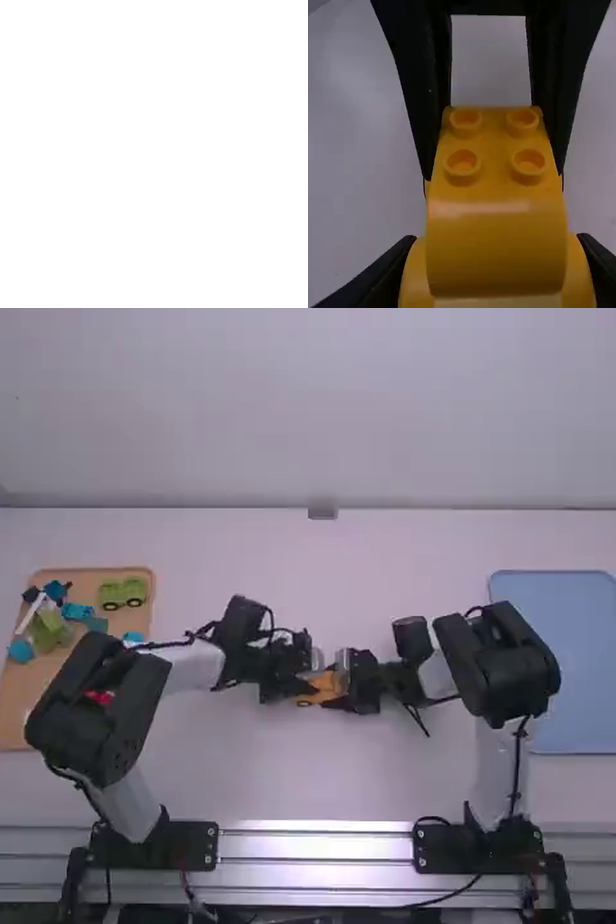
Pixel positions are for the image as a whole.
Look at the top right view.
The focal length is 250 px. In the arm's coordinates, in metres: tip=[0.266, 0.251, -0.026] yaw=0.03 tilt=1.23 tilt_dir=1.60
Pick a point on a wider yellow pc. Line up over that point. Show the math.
Wider yellow pc: pixel (415, 282)
Where the gripper would land: (500, 249)
Error right in the picture ≈ -0.023 m
Error up in the picture ≈ -0.019 m
Picture right, in the arm's axes = (cos(yaw), sin(yaw)) = (cos(0.03), sin(0.03)) = (1.000, 0.030)
Picture up, in the arm's axes = (-sin(yaw), cos(yaw)) = (-0.030, 1.000)
Move = error right · picture right + error up · picture up = -0.023 · (1.000, 0.030) + (-0.019) · (-0.030, 1.000) = (-0.022, -0.020) m
Target = tip + move = (0.266, 0.251) + (-0.022, -0.020) = (0.244, 0.231) m
Distance to move = √((-0.022)² + (-0.020)²) = 0.030 m
Lined up before moving (within 0.02 m)? 0.030 ≥ 0.02, so no
